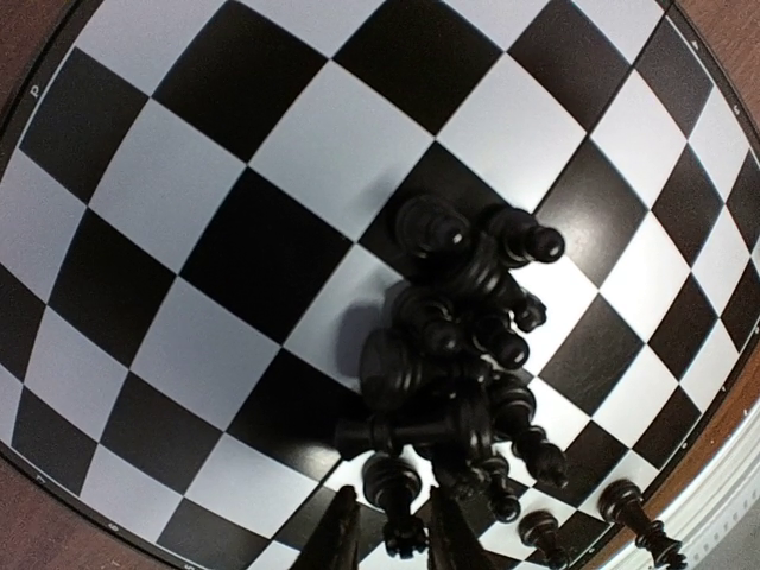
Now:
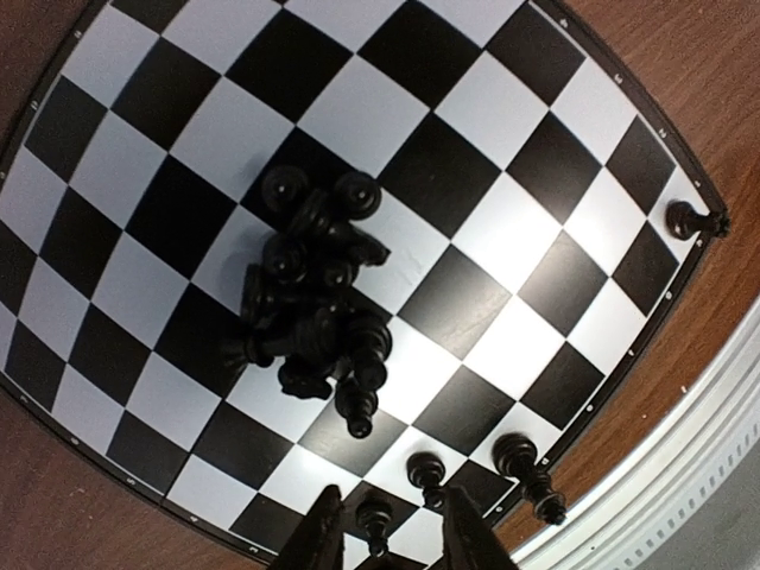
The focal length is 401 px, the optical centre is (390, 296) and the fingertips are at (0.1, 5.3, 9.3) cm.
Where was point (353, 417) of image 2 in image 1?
[499, 499]
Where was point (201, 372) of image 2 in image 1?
[292, 455]
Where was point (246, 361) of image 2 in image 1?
[371, 449]
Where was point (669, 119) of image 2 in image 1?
out of view
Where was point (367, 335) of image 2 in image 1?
[518, 407]
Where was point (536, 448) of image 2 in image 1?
[640, 492]
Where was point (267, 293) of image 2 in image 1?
[417, 371]
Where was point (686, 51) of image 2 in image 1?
out of view
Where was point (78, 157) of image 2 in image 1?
[104, 167]
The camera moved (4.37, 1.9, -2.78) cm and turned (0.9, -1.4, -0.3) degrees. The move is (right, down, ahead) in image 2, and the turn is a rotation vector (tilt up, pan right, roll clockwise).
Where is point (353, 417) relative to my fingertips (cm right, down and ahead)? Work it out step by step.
Same point in image 1: (499, 499)
Lens distortion: large, but it has little effect on this depth
With the camera's turn undone = (499, 499) rotated by (-0.9, 1.4, 0.3) degrees = (509, 509)
Shift in x = 509 - 353 = 156 px
Pixels from centre = 509 - 390 = 119 px
Depth = (focal length * move right - pixels from centre * move ahead) / shift = (401 * 4.37 - 119 * (-2.78)) / 156 = (1752.37 - (-330.82)) / 156 = 2083.19 / 156 = 13.4 cm
Right of the camera = (x - centre x) * depth / focal length = (353 - 390) * 13.4 / 401 = -1.2 cm
Down from the camera = (y - centre y) * depth / focal length = (417 - 296) * 13.4 / 401 = 4.0 cm
From the fingertips = (right, down, depth) - fingertips = (-1.2, 4.0, 13.4) - (0.1, 5.3, 9.3) = (-1.3, -1.3, 4.1) cm
Between the fingers? no
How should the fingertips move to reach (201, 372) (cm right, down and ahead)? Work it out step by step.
Same point in image 1: (292, 455)
Lens distortion: too large to triangulate
Estimated depth: about 13.3 cm
Right of the camera: about -6.9 cm
Down from the camera: about 2.7 cm
From the fingertips = (right, down, depth) - fingertips = (-6.9, 2.7, 13.3) - (0.1, 5.3, 9.3) = (-7.0, -2.6, 4.0) cm
Between the fingers? no
